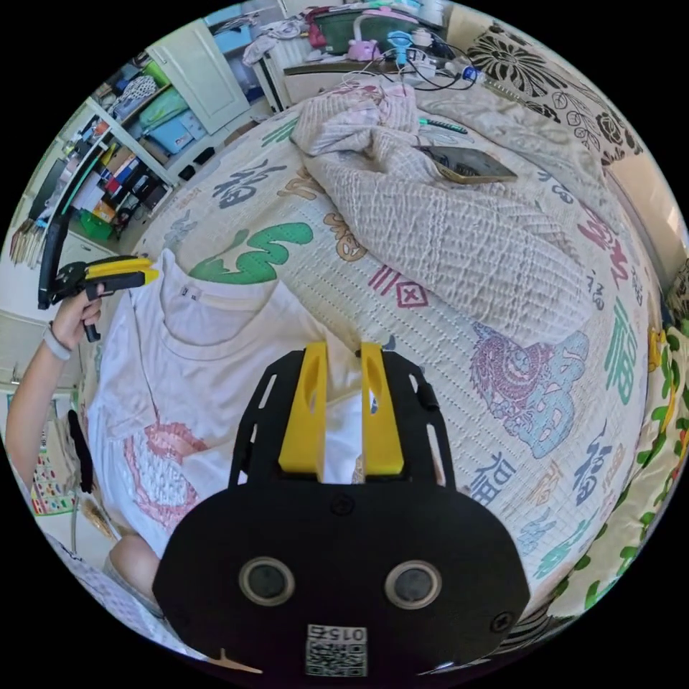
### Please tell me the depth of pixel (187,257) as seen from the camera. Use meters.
Its depth is about 0.195 meters.

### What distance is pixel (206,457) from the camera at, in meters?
Depth: 0.163 meters.

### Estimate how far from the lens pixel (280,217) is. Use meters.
Estimated at 0.172 meters.

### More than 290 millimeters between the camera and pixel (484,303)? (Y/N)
N.

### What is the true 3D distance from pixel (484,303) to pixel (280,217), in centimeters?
Just about 20.0 centimeters.

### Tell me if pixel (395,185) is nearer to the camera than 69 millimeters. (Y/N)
N.

